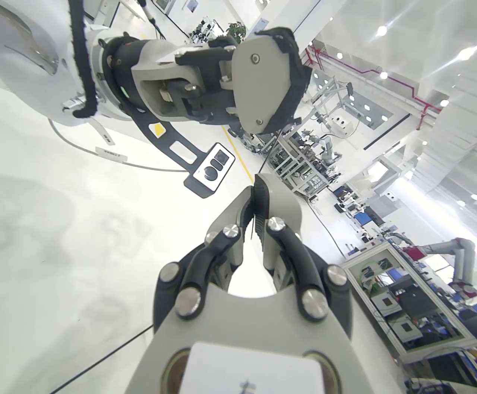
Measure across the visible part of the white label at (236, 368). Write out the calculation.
Actual size ≈ 3.5 cm
Opposite edges: (186, 368), (320, 368)
Apparent size = 320 - 186 = 134 px
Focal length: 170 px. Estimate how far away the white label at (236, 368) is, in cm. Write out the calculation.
Depth = focal length × actual size / apparent size = 170 × 3.5 / 134 = 4.4 cm
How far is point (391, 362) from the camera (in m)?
2.138
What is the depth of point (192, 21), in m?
5.277
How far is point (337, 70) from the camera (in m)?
6.078
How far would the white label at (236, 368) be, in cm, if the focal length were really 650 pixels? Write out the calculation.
Depth = focal length × actual size / apparent size = 650 × 3.5 / 134 = 17.0 cm
